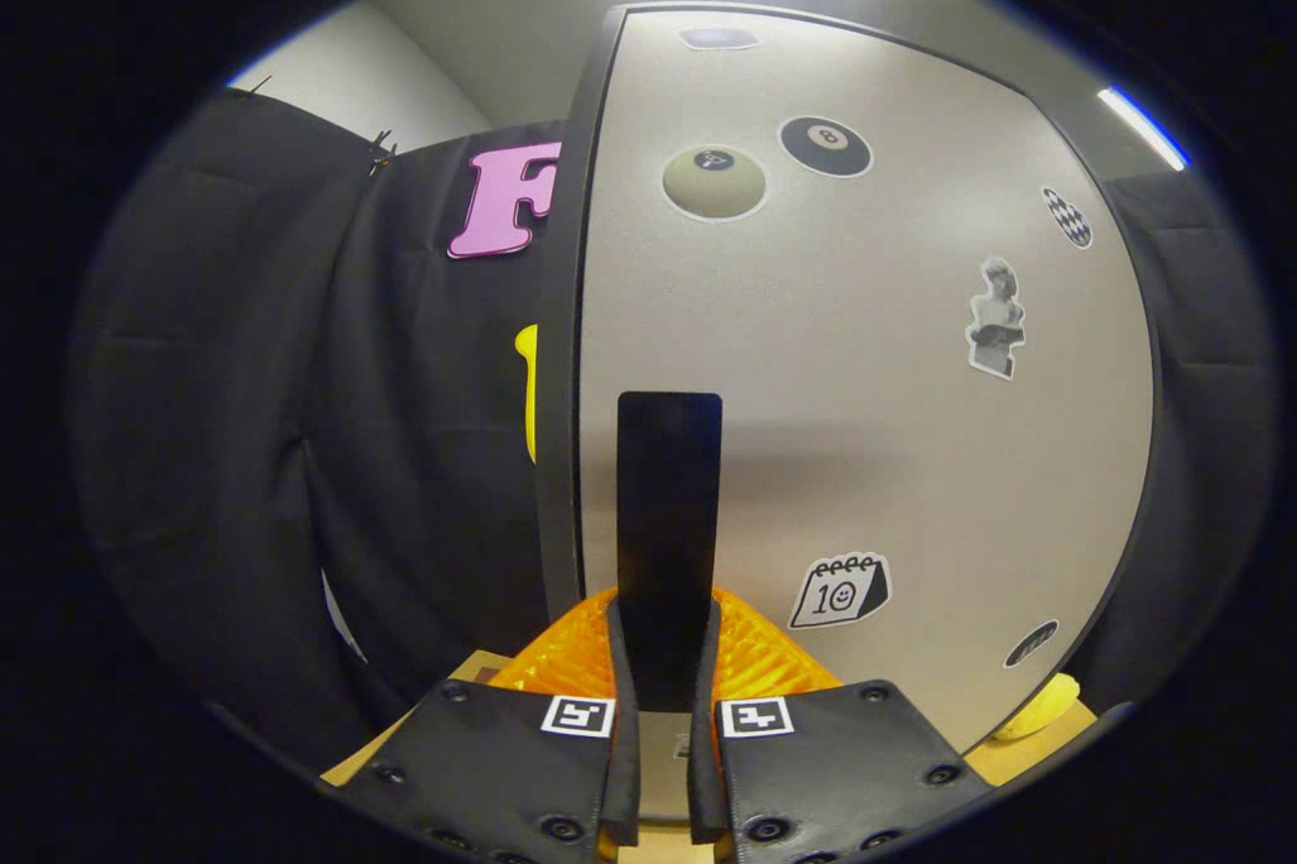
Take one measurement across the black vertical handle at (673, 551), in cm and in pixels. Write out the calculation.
Real span ≈ 2.9 cm
Edges: (618, 550), (713, 553)
Apparent span = √((713 - 618)² + (553 - 550)²) = 95 px
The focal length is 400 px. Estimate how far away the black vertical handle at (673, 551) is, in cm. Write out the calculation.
Distance from the camera = focal length × real span / apparent span = 400 × 2.9 / 95 = 12.2 cm
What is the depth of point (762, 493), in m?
0.146
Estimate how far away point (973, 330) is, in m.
0.134
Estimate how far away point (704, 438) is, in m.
0.113
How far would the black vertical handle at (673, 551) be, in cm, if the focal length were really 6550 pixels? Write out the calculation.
Distance from the camera = focal length × real span / apparent span = 6550 × 2.9 / 95 = 199.9 cm
